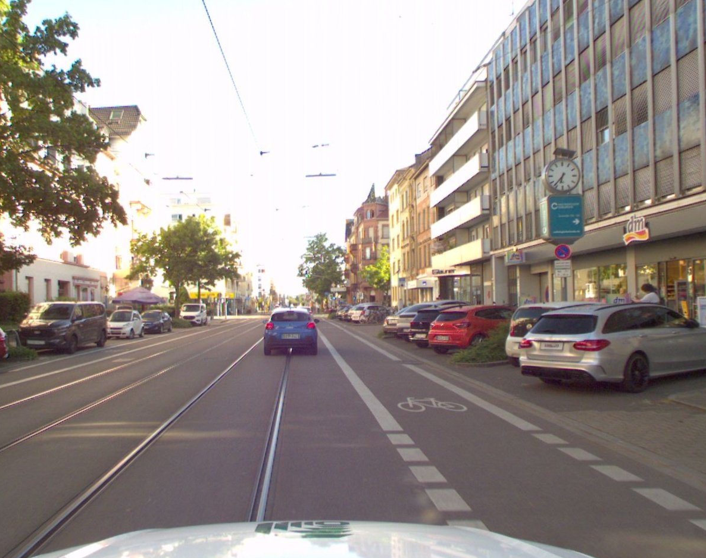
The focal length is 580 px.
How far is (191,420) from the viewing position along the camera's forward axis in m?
7.62

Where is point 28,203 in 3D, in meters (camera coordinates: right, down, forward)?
(-10.34, -2.37, 17.35)

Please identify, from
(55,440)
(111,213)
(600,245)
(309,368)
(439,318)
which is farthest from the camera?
(600,245)

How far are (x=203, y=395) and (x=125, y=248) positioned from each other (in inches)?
1855

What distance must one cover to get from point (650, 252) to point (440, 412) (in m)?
17.4

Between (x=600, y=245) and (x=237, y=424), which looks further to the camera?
(x=600, y=245)

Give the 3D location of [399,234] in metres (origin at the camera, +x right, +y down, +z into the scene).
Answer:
(5.12, -5.22, 71.63)

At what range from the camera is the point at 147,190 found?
65062 millimetres

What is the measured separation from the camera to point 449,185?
151 ft

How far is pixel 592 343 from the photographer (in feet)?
31.7

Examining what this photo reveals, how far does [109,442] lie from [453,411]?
15.2 ft

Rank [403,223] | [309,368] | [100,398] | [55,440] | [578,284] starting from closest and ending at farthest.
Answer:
[55,440] → [100,398] → [309,368] → [578,284] → [403,223]

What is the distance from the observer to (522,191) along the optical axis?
33109 millimetres

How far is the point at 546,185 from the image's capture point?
1678cm

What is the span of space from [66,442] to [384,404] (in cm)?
465

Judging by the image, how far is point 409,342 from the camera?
23.6 m

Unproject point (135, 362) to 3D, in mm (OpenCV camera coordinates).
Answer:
(-6449, 2402, 16239)

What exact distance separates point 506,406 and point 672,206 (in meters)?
14.6

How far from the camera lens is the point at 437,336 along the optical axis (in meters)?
17.3

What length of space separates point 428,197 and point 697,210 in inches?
1509

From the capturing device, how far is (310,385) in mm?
10932

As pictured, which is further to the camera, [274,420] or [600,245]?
[600,245]
